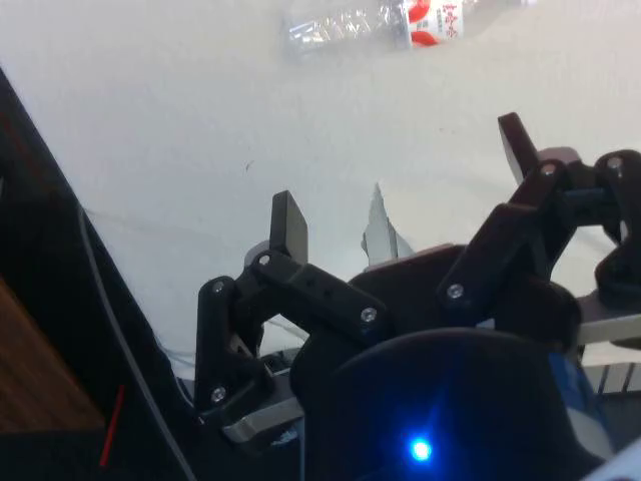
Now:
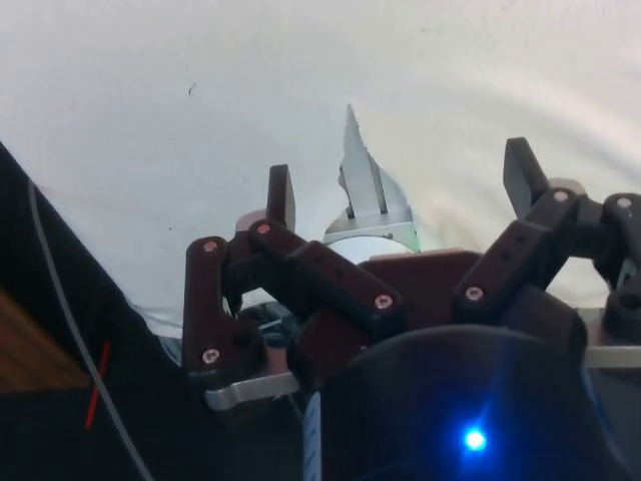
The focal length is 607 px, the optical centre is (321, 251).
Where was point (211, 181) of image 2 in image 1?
[253, 241]
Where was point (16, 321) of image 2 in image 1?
[49, 361]
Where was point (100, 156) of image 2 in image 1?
[162, 216]
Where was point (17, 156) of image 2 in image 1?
[90, 213]
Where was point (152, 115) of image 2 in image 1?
[213, 184]
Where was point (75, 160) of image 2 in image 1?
[139, 218]
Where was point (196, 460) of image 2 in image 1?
out of view
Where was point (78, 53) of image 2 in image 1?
[161, 133]
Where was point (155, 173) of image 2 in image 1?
[206, 232]
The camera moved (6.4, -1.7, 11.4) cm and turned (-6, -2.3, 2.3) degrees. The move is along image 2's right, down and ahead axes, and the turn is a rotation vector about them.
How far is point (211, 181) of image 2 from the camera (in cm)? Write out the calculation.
Match in image 1: (253, 241)
Lens distortion: small
Corrected for the turn = (253, 241) rotated by (6, 2.3, -2.3) degrees = (276, 180)
Shift in x = 276 − 211 = 65 px
Pixels from centre = 276 − 321 = -45 px
Depth = (focal length × move right − pixels from centre × move ahead) ÷ shift = (607 × 6.4 − (-45) × 11.4) ÷ 65 = (3884.8 − (-513)) ÷ 65 = 4397.8 ÷ 65 = 67.7 cm
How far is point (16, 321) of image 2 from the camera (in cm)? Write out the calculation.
Match in image 1: (49, 361)
Lens distortion: small
Corrected for the turn = (49, 361) rotated by (6, 2.3, -2.3) degrees = (85, 305)
Shift in x = 85 − 16 = 69 px
Pixels from centre = 85 − 321 = -236 px
Depth = (focal length × move right − pixels from centre × move ahead) ÷ shift = (607 × 6.4 − (-236) × 11.4) ÷ 69 = (3884.8 − (-2690.4)) ÷ 69 = 6575.2 ÷ 69 = 95.3 cm
